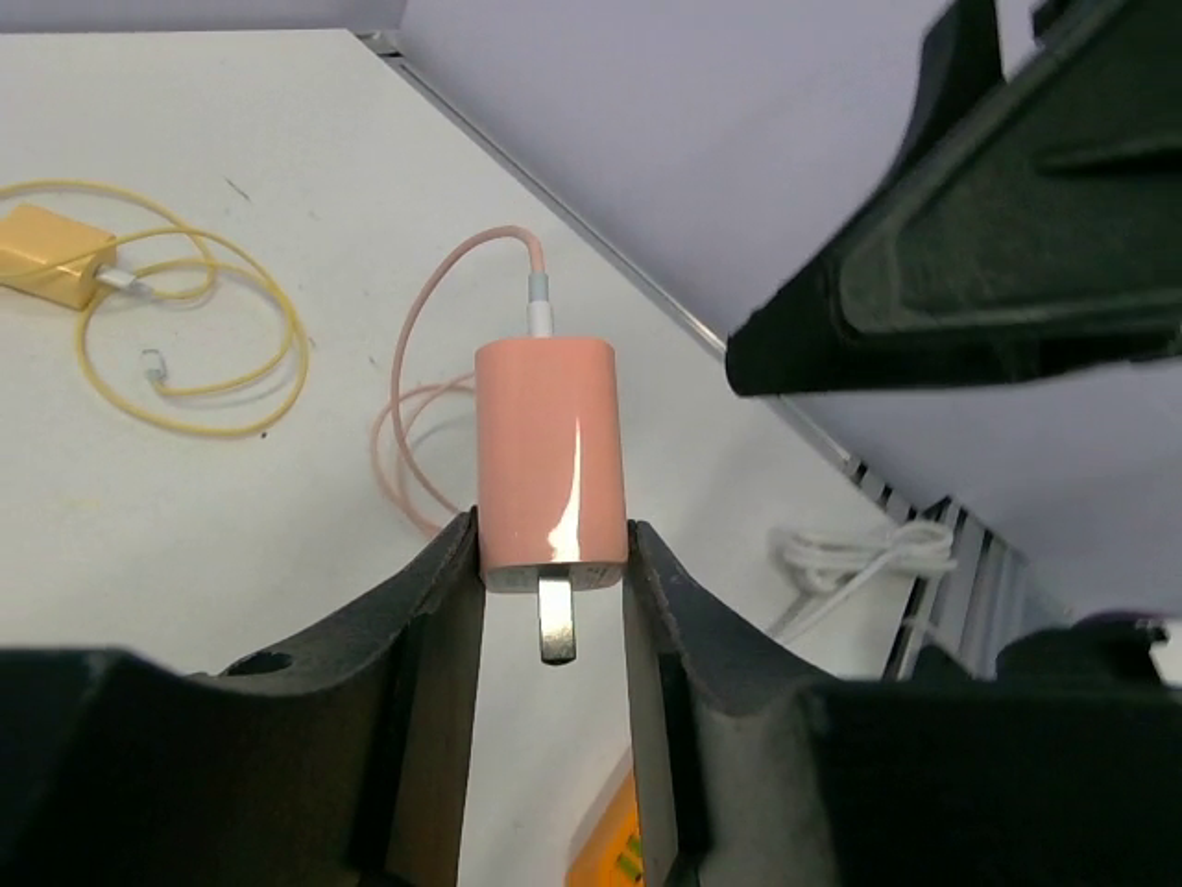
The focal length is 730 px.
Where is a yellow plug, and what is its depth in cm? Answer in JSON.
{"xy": [39, 239], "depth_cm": 35.2}
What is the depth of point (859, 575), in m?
0.478
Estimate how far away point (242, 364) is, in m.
0.395
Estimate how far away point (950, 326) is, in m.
0.102
